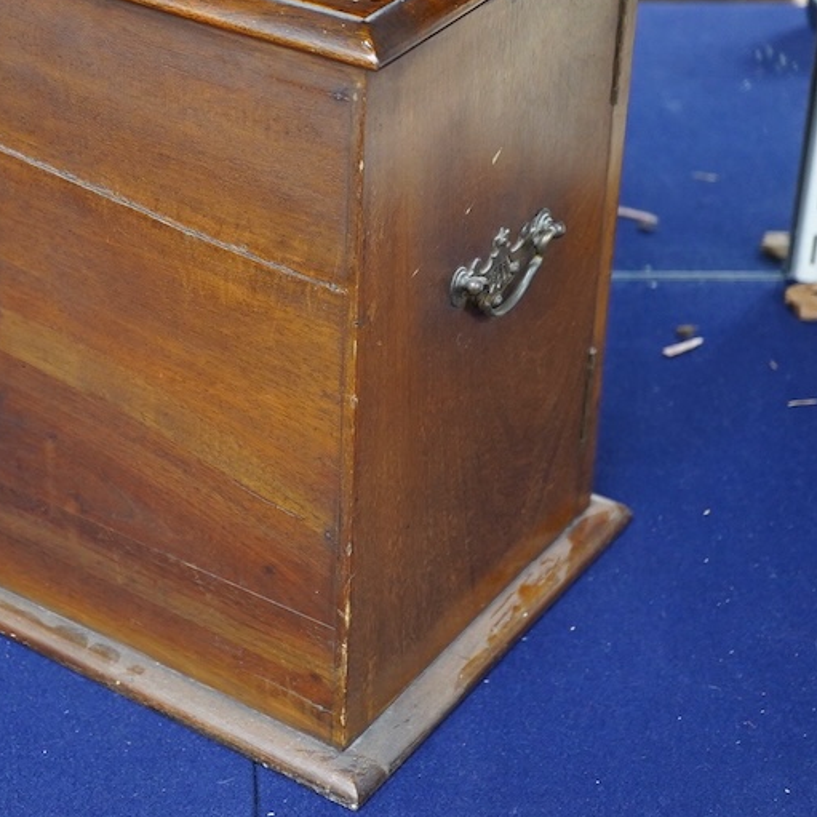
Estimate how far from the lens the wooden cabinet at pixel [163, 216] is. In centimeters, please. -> Maybe 125.1 centimeters.
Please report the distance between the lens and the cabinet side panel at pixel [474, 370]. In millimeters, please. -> 1323 millimeters or so.
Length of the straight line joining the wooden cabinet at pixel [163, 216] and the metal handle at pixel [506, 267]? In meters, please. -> Straight line: 0.157 meters.
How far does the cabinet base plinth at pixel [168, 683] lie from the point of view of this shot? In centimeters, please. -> Approximately 135.8 centimeters.
